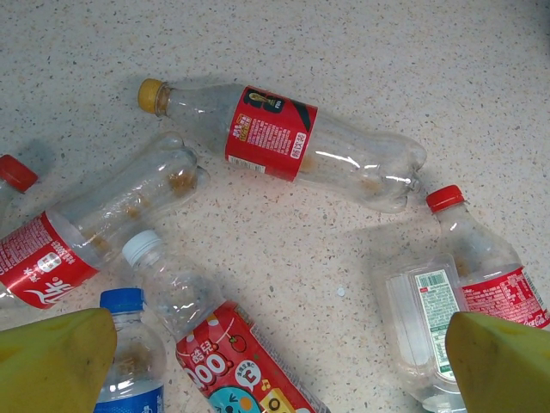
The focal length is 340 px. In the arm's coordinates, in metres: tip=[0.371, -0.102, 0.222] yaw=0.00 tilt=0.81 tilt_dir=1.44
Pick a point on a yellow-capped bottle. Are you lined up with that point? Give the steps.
Yellow-capped bottle: at (284, 142)
Spot straight below the gripper: (251, 322)
Offset right in the picture: about 0.022 m
Offset up in the picture: about 0.138 m
Picture right, in the arm's axes = (cos(yaw), sin(yaw)) = (cos(0.00), sin(0.00)) = (1.000, 0.000)
Picture up, in the arm's axes = (-sin(yaw), cos(yaw)) = (0.000, 1.000)
Move = offset right * picture right + offset up * picture up = 0.022 * (1.000, 0.000) + 0.138 * (0.000, 1.000) = (0.022, 0.138) m
Goal = tip + move = (0.371, -0.102) + (0.022, 0.138) = (0.393, 0.036) m
Length of the move = sqrt(0.022^2 + 0.138^2) = 0.140 m
Lined up (within 0.02 m)? 0.140 >= 0.02, so no
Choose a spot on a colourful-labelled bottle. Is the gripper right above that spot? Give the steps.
Colourful-labelled bottle: at (232, 362)
Spot straight below the gripper: (251, 322)
Offset right in the picture: about -0.012 m
Offset up in the picture: about -0.025 m
Picture right, in the arm's axes = (cos(yaw), sin(yaw)) = (cos(0.00), sin(0.00)) = (1.000, 0.000)
Picture up, in the arm's axes = (-sin(yaw), cos(yaw)) = (0.000, 1.000)
Move = offset right * picture right + offset up * picture up = -0.012 * (1.000, 0.000) + (-0.025) * (0.000, 1.000) = (-0.012, -0.025) m
Goal = tip + move = (0.371, -0.102) + (-0.012, -0.025) = (0.359, -0.127) m
Length of the move = sqrt((-0.012)^2 + (-0.025)^2) = 0.028 m
Lined up (within 0.02 m)? 0.028 >= 0.02, so no
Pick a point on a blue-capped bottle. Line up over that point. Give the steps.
Blue-capped bottle: at (129, 370)
Spot straight below the gripper: (251, 322)
Offset right in the picture: about -0.082 m
Offset up in the picture: about -0.032 m
Picture right, in the arm's axes = (cos(yaw), sin(yaw)) = (cos(0.00), sin(0.00)) = (1.000, 0.000)
Picture up, in the arm's axes = (-sin(yaw), cos(yaw)) = (0.000, 1.000)
Move = offset right * picture right + offset up * picture up = -0.082 * (1.000, 0.000) + (-0.032) * (0.000, 1.000) = (-0.082, -0.032) m
Goal = tip + move = (0.371, -0.102) + (-0.082, -0.032) = (0.289, -0.134) m
Length of the move = sqrt((-0.082)^2 + (-0.032)^2) = 0.088 m
Already lined up (within 0.02 m)? 0.088 >= 0.02, so no
